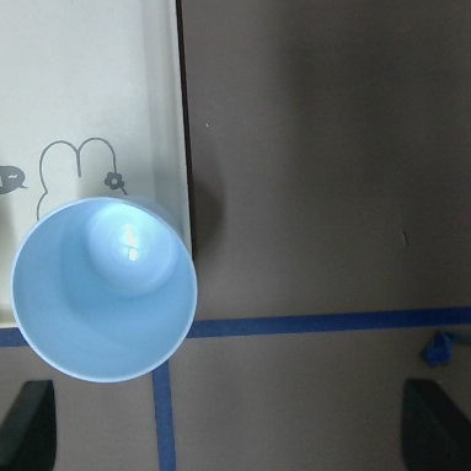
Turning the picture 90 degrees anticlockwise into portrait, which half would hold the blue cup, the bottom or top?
bottom
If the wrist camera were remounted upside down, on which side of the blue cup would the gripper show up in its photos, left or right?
left
